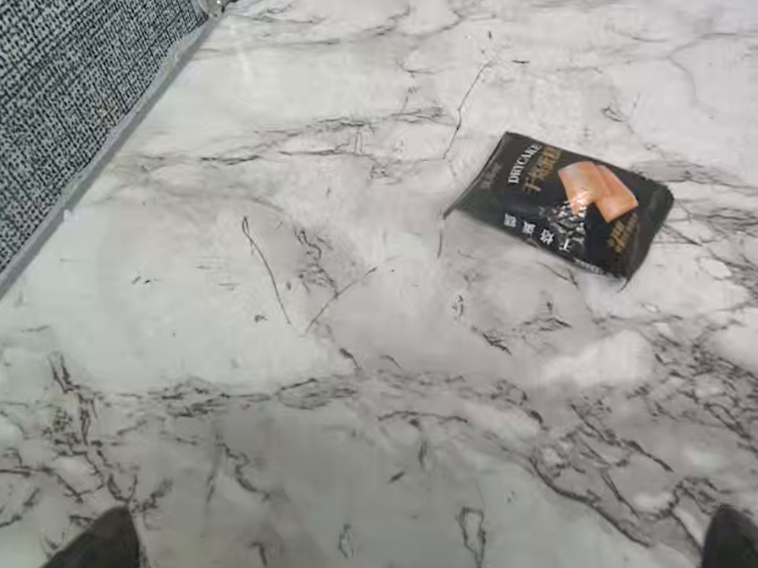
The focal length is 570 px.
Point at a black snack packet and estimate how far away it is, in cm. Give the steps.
Location: (552, 196)
Endpoints: (486, 164), (651, 239)
Span in the image = √((651 − 486)² + (239 − 164)²) = 181 px
Physical span ≈ 7.0 cm
Depth = focal length × physical span ÷ span in the image = 570 × 7.0 ÷ 181 = 22.0 cm
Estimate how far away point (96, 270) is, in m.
0.24
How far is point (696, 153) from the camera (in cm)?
25.9
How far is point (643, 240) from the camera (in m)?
0.22
